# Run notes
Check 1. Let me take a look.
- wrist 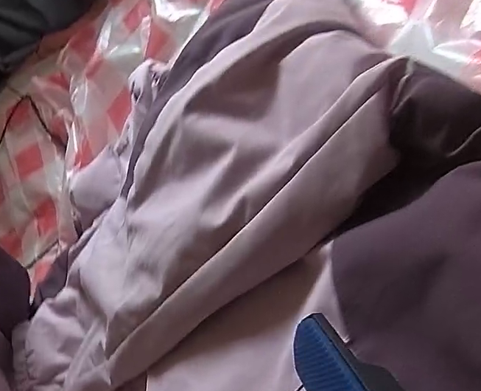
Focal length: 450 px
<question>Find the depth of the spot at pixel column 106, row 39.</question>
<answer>65 cm</answer>
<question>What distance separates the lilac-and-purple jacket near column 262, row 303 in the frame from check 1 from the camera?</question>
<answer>22 cm</answer>
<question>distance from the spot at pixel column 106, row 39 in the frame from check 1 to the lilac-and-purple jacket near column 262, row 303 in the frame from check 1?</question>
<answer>57 cm</answer>
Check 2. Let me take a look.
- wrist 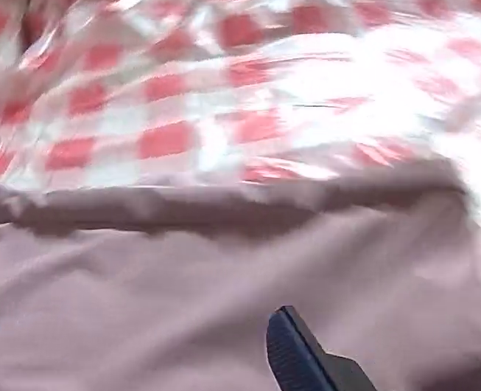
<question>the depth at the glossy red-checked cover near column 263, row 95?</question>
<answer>52 cm</answer>
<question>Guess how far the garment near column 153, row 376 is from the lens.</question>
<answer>23 cm</answer>
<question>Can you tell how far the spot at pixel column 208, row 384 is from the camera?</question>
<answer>23 cm</answer>
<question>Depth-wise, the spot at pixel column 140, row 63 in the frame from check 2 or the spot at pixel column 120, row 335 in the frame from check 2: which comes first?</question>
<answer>the spot at pixel column 120, row 335 in the frame from check 2</answer>
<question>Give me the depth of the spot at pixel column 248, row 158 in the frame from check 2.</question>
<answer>43 cm</answer>
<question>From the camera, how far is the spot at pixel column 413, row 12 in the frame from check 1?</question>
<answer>23 cm</answer>
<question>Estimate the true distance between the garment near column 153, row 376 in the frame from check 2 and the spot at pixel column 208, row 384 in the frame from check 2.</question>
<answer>3 cm</answer>
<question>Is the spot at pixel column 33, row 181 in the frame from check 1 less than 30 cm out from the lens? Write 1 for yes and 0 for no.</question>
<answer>0</answer>
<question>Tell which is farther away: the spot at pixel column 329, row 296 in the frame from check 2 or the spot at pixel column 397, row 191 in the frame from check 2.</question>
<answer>the spot at pixel column 397, row 191 in the frame from check 2</answer>
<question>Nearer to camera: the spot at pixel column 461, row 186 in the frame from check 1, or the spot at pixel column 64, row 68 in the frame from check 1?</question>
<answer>the spot at pixel column 461, row 186 in the frame from check 1</answer>
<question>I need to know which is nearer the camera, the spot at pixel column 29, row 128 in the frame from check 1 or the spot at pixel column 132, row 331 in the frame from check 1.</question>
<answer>the spot at pixel column 132, row 331 in the frame from check 1</answer>
